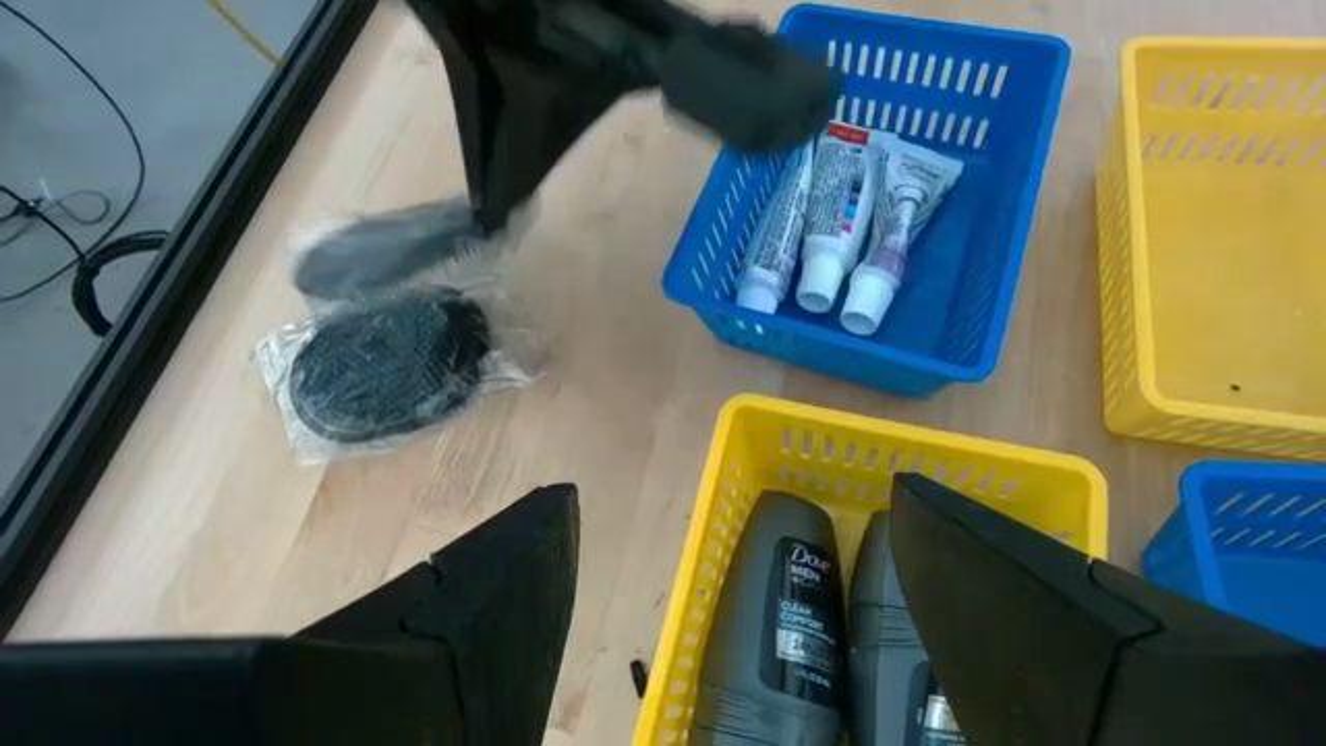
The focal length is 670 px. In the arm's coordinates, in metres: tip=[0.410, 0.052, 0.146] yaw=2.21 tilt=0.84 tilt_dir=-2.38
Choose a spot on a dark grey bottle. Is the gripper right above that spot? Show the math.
Dark grey bottle: at (771, 693)
Going straight down, the gripper lands at: (749, 606)
Gap right in the picture ~ 0.005 m
Gap up in the picture ~ -0.025 m
Picture right, in the arm's axes = (cos(yaw), sin(yaw)) = (cos(2.21), sin(2.21)) = (-0.597, 0.803)
Picture up, in the arm's axes = (-sin(yaw), cos(yaw)) = (-0.803, -0.597)
Move = gap right * picture right + gap up * picture up = 0.005 * (-0.597, 0.803) + (-0.025) * (-0.803, -0.597) = (0.017, 0.019) m
New position = tip + move = (0.410, 0.052) + (0.017, 0.019) = (0.427, 0.071) m
Distance to move = sqrt(0.017**2 + 0.019**2) = 0.025 m
Lined up (within 0.02 m)? 0.025 >= 0.02, so no
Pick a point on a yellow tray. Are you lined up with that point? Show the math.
Yellow tray: at (825, 454)
Going straight down, the gripper lands at: (749, 606)
Gap right in the picture ~ 0.027 m
Gap up in the picture ~ 0.048 m
Picture right, in the arm's axes = (cos(yaw), sin(yaw)) = (cos(2.21), sin(2.21)) = (-0.597, 0.803)
Picture up, in the arm's axes = (-sin(yaw), cos(yaw)) = (-0.803, -0.597)
Move = gap right * picture right + gap up * picture up = 0.027 * (-0.597, 0.803) + 0.048 * (-0.803, -0.597) = (-0.055, -0.007) m
New position = tip + move = (0.410, 0.052) + (-0.055, -0.007) = (0.355, 0.045) m
Distance to move = sqrt((-0.055)**2 + (-0.007)**2) = 0.055 m
Lined up (within 0.02 m)? 0.055 >= 0.02, so no
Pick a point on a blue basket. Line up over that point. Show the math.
Blue basket: at (956, 83)
Going straight down, the gripper lands at: (749, 606)
Gap right in the picture ~ 0.099 m
Gap up in the picture ~ 0.208 m
Picture right, in the arm's axes = (cos(yaw), sin(yaw)) = (cos(2.21), sin(2.21)) = (-0.597, 0.803)
Picture up, in the arm's axes = (-sin(yaw), cos(yaw)) = (-0.803, -0.597)
Move = gap right * picture right + gap up * picture up = 0.099 * (-0.597, 0.803) + 0.208 * (-0.803, -0.597) = (-0.226, -0.045) m
New position = tip + move = (0.410, 0.052) + (-0.226, -0.045) = (0.184, 0.007) m
Distance to move = sqrt((-0.226)**2 + (-0.045)**2) = 0.230 m
Lined up already (within 0.02 m)? 0.230 >= 0.02, so no
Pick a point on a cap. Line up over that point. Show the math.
Cap: at (867, 301)
Going straight down, the gripper lands at: (749, 606)
Gap right in the picture ~ 0.050 m
Gap up in the picture ~ 0.112 m
Picture right, in the arm's axes = (cos(yaw), sin(yaw)) = (cos(2.21), sin(2.21)) = (-0.597, 0.803)
Picture up, in the arm's axes = (-sin(yaw), cos(yaw)) = (-0.803, -0.597)
Move = gap right * picture right + gap up * picture up = 0.050 * (-0.597, 0.803) + 0.112 * (-0.803, -0.597) = (-0.120, -0.027) m
New position = tip + move = (0.410, 0.052) + (-0.120, -0.027) = (0.290, 0.025) m
Distance to move = sqrt((-0.120)**2 + (-0.027)**2) = 0.123 m
Lined up already (within 0.02 m)? 0.123 >= 0.02, so no
